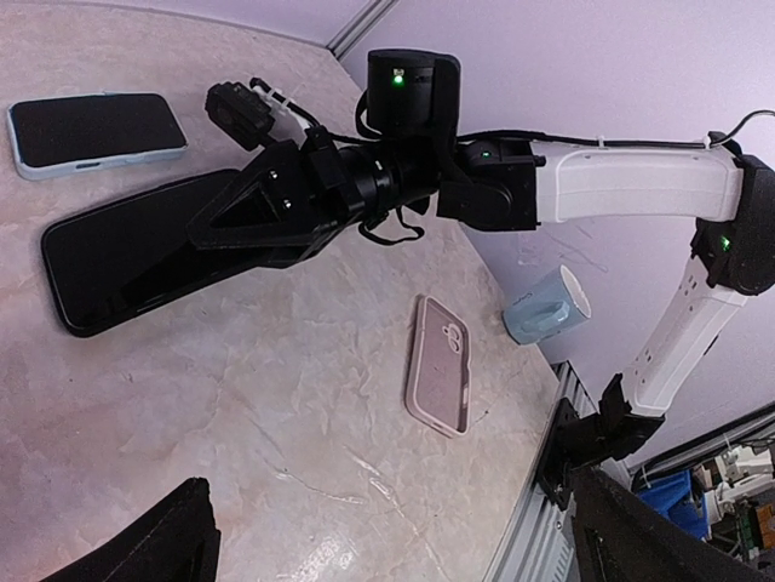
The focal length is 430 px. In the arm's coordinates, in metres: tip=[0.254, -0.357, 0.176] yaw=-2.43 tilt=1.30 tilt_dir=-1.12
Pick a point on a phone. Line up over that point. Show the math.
Phone: pixel (63, 136)
Spot straight below the gripper: (181, 543)
Gap right in the image ≈ -0.179 m
Gap up in the image ≈ 0.215 m
Image right, in the arm's axes = (cos(yaw), sin(yaw)) = (cos(-2.43), sin(-2.43)) = (-0.757, -0.653)
Image up, in the arm's axes = (-sin(yaw), cos(yaw)) = (0.653, -0.757)
Move = gap right × image right + gap up × image up = -0.179 × (-0.757, -0.653) + 0.215 × (0.653, -0.757) = (0.276, -0.046) m
Goal = tip + move = (0.254, -0.357) + (0.276, -0.046) = (0.530, -0.403) m
Length of the move = √(0.276² + (-0.046)²) = 0.280 m
Lined up before the move (within 0.02 m)? 0.280 ≥ 0.02, so no
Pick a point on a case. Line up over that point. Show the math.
Case: pixel (440, 376)
Spot straight below the gripper: (181, 543)
Gap right in the image ≈ 0.217 m
Gap up in the image ≈ 0.198 m
Image right, in the arm's axes = (cos(yaw), sin(yaw)) = (cos(-2.43), sin(-2.43)) = (-0.757, -0.653)
Image up, in the arm's axes = (-sin(yaw), cos(yaw)) = (0.653, -0.757)
Move = gap right × image right + gap up × image up = 0.217 × (-0.757, -0.653) + 0.198 × (0.653, -0.757) = (-0.035, -0.292) m
Goal = tip + move = (0.254, -0.357) + (-0.035, -0.292) = (0.219, -0.649) m
Length of the move = √((-0.035)² + (-0.292)²) = 0.294 m
Lined up before the move (within 0.02 m)? 0.294 ≥ 0.02, so no
